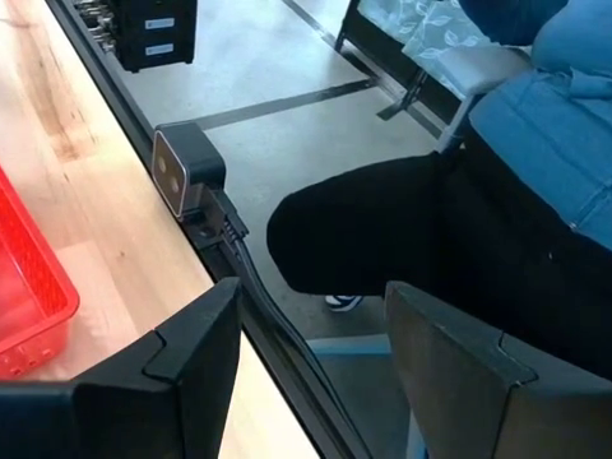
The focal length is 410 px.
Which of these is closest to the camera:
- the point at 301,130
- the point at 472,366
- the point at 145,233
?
the point at 472,366

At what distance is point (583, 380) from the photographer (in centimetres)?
6.2

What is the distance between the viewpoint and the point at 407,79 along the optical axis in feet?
6.55

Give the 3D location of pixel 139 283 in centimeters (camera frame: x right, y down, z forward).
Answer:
(-9.9, 3.2, 23.9)

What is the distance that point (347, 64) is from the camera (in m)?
2.16

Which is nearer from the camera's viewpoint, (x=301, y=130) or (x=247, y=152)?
(x=247, y=152)

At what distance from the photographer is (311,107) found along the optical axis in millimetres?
1854

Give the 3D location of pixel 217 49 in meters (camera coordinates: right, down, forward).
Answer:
(-0.429, -0.869, 1.962)

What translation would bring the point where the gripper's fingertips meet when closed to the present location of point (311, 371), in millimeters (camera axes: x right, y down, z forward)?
(1, 60, 123)

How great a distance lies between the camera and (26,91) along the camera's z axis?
1.019 feet

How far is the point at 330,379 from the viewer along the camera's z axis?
247mm

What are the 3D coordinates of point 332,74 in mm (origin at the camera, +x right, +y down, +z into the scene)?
(125, -768, 2064)

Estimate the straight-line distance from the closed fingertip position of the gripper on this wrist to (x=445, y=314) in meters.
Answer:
0.04

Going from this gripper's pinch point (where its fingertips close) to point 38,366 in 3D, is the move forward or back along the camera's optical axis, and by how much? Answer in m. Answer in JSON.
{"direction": "forward", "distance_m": 0.088}

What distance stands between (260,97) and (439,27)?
31.18 inches

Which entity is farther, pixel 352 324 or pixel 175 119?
pixel 175 119

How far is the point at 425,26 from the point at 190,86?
1028mm

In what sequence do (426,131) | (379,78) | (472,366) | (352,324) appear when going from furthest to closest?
(379,78)
(426,131)
(352,324)
(472,366)

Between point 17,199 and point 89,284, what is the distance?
0.07 metres

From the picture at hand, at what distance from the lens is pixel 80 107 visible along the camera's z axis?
12.36 inches

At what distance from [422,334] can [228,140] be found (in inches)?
62.06

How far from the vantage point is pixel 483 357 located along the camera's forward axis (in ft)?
0.22

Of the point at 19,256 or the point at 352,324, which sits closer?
the point at 19,256

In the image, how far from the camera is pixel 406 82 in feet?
6.59

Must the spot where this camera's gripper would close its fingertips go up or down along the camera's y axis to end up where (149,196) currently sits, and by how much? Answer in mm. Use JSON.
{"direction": "up", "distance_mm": 42}

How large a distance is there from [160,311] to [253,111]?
1.60 m

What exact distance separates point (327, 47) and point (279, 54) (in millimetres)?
305
